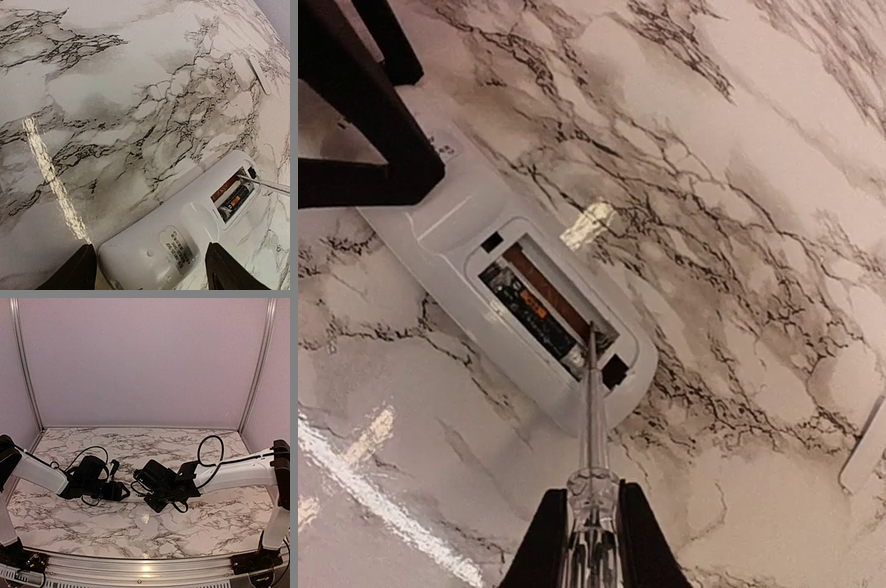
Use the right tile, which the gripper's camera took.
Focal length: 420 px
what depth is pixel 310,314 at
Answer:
124 mm.
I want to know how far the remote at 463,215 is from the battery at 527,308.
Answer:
35 mm.
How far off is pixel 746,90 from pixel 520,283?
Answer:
157 mm.
